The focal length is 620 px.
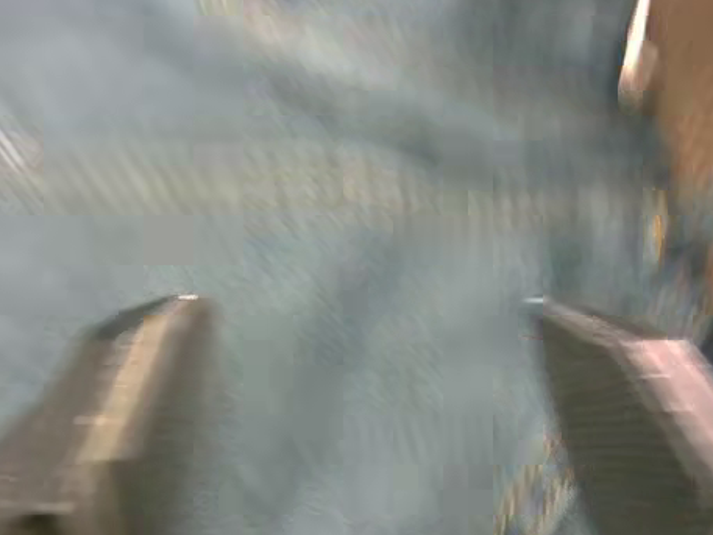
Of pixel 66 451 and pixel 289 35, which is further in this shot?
pixel 289 35

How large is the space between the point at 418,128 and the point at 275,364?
79 millimetres

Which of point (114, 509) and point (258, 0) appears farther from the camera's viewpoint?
point (258, 0)

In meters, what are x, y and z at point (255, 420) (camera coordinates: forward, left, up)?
(0.131, 0.022, -0.033)

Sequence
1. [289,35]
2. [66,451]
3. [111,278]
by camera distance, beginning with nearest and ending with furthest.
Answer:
1. [66,451]
2. [111,278]
3. [289,35]

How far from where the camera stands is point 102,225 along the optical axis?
14.0 cm

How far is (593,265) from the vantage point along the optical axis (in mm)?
168

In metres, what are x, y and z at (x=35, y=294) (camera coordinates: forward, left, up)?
(0.133, 0.071, -0.006)

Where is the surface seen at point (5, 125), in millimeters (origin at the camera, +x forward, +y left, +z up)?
(145, 85, 34)

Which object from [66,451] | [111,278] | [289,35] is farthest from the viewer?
[289,35]

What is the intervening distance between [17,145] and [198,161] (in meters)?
0.042

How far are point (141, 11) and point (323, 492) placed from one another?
13.0 cm

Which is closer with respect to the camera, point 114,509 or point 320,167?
point 114,509

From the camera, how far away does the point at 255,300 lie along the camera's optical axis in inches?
5.56

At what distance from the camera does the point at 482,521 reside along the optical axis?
13.4cm

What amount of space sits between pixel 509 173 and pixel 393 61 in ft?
0.151

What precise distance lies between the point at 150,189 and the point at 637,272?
0.428 feet

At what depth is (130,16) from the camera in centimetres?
16.1

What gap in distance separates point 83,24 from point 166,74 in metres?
0.026

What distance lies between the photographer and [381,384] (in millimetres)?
140

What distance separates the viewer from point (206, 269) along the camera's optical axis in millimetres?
142

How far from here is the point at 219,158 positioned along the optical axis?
0.499 ft

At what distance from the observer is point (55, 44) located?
0.155 m
